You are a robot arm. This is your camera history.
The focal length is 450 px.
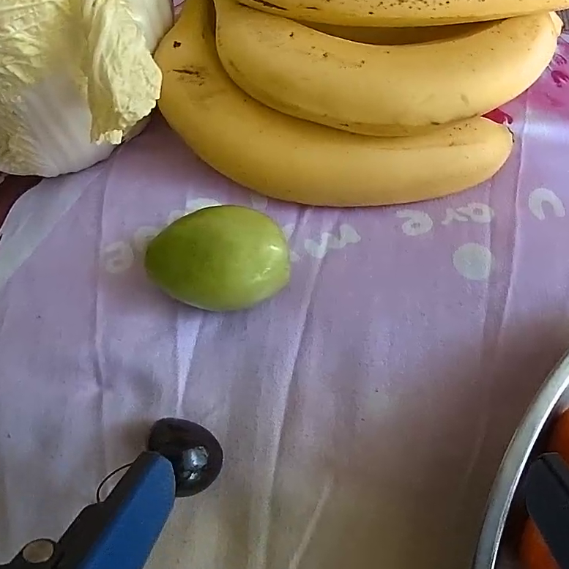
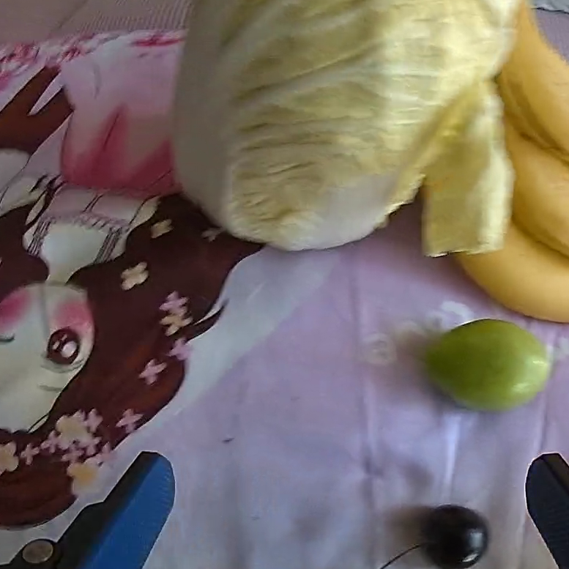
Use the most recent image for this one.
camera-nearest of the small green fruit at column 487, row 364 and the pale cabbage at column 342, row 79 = The pale cabbage.
